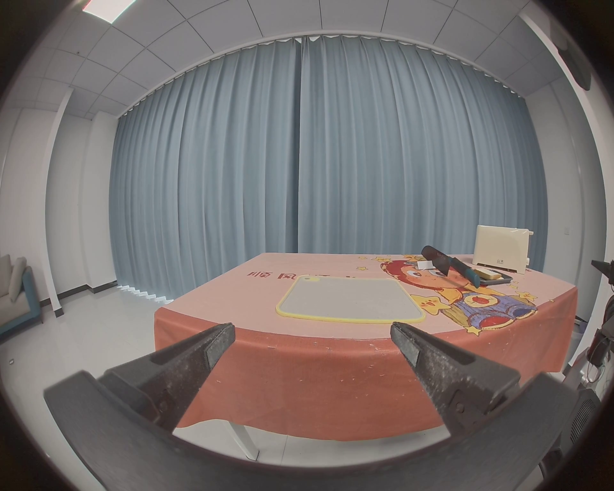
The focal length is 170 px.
> Does the spot at (328, 368) lie beyond 30 cm of the camera? Reply YES or NO.
NO
> Does the spot at (320, 335) lie beyond 50 cm of the camera? Reply YES or NO.
NO
> Does the spot at (167, 262) lie beyond 100 cm of the camera? Reply YES or NO.
YES
> Does the spot at (209, 219) lie beyond 60 cm of the camera? Reply YES or NO.
YES
